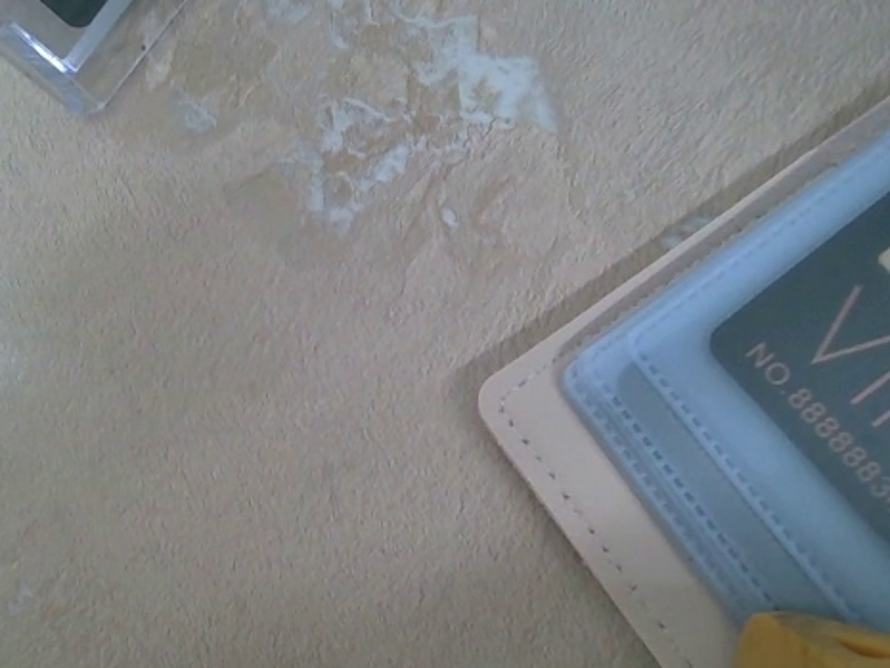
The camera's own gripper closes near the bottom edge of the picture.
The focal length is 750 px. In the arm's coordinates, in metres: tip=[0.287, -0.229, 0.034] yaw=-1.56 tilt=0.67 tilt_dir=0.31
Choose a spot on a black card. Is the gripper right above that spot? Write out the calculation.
Black card: pixel (848, 349)
Where the gripper would land: (385, 632)
Error right in the picture ≈ 0.061 m
Error up in the picture ≈ 0.037 m
Picture right, in the arm's axes = (cos(yaw), sin(yaw)) = (cos(-1.56), sin(-1.56)) = (0.011, -1.000)
Picture up, in the arm's axes = (-sin(yaw), cos(yaw)) = (1.000, 0.011)
Move = error right × picture right + error up × picture up = 0.061 × (0.011, -1.000) + 0.037 × (1.000, 0.011) = (0.038, -0.061) m
New position = tip + move = (0.287, -0.229) + (0.038, -0.061) = (0.325, -0.290) m
Distance to move = √(0.038² + (-0.061)²) = 0.072 m
Lined up (within 0.02 m)? 0.072 ≥ 0.02, so no
